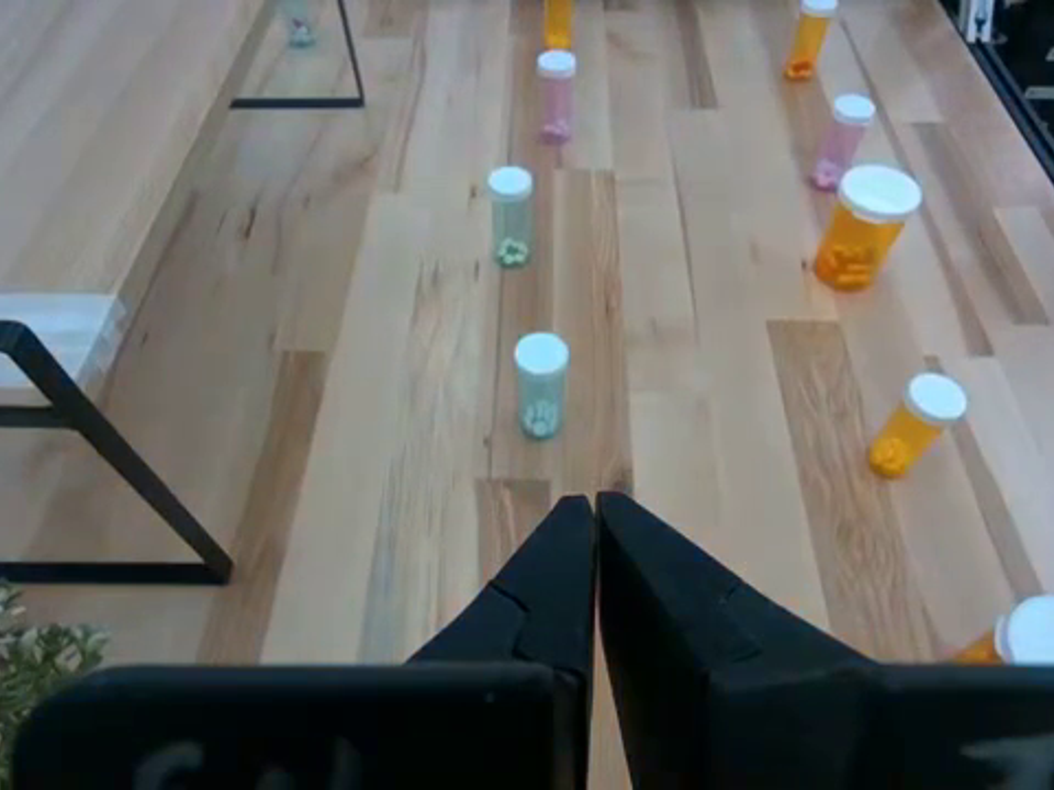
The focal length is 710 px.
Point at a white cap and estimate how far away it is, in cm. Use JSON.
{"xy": [881, 194], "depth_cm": 40.7}
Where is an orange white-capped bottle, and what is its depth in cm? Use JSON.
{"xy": [929, 407], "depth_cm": 33.1}
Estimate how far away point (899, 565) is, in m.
0.349
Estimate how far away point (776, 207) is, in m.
0.502
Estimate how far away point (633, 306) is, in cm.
44.9
